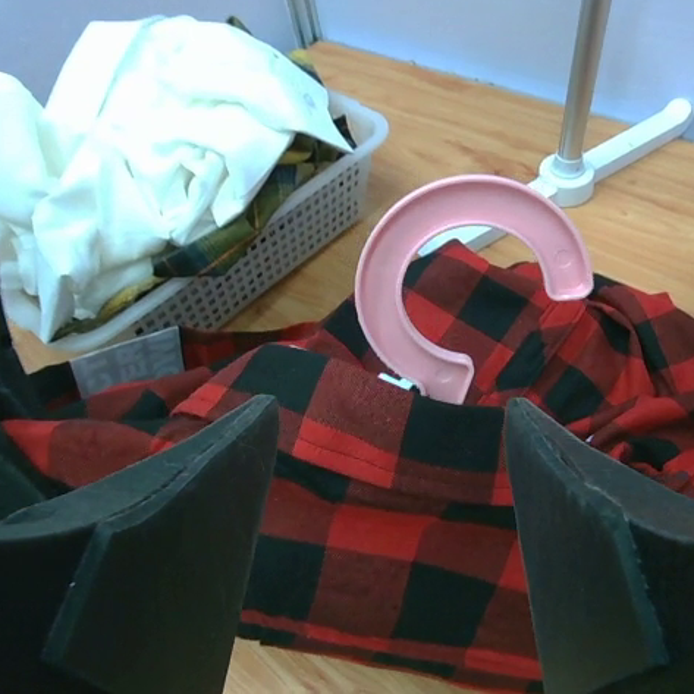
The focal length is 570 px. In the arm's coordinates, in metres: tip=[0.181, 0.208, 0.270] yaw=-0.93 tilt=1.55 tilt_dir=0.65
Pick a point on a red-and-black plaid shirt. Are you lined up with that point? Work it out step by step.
Red-and-black plaid shirt: pixel (391, 565)
Going straight down, the gripper lands at: (425, 563)
Error right in the picture ≈ -0.015 m
Error up in the picture ≈ 0.000 m
Picture right, in the arm's axes = (cos(yaw), sin(yaw)) = (cos(-0.93), sin(-0.93)) = (0.598, -0.802)
Picture up, in the arm's axes = (-sin(yaw), cos(yaw)) = (0.802, 0.598)
Move = error right × picture right + error up × picture up = -0.015 × (0.598, -0.802) + 0.000 × (0.802, 0.598) = (-0.009, 0.012) m
Target = tip + move = (0.181, 0.208) + (-0.009, 0.012) = (0.172, 0.220) m
Length of the move = √((-0.009)² + 0.012²) = 0.015 m
Lined up (within 0.02 m)? 0.015 < 0.02, so yes
